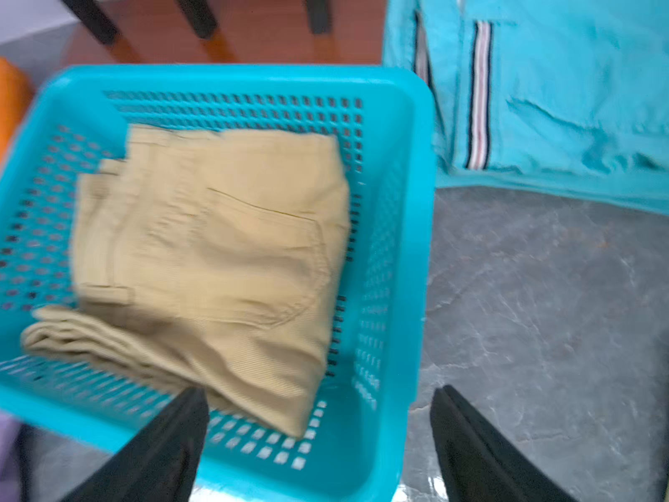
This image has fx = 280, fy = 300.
Between the turquoise basket at pixel 216,75 and the turquoise striped pants at pixel 586,108, what's closest to the camera?
turquoise basket
Between the folded tan pants at pixel 216,244 and the surface at 223,485, which is nearer the lens?
surface at 223,485
Please compare the surface at 550,107 and the surface at 231,254 and say which is nearer to the camera.
surface at 231,254
From the viewpoint of this shot, is the surface at 569,198 under 20 cm away? (yes/no)
no
What's the distance to the surface at 313,229 from the camera position (centimeters)?
23.6
Straight-line distance, the folded tan pants at pixel 216,244 to the surface at 231,254 (centimeters)?
1.9
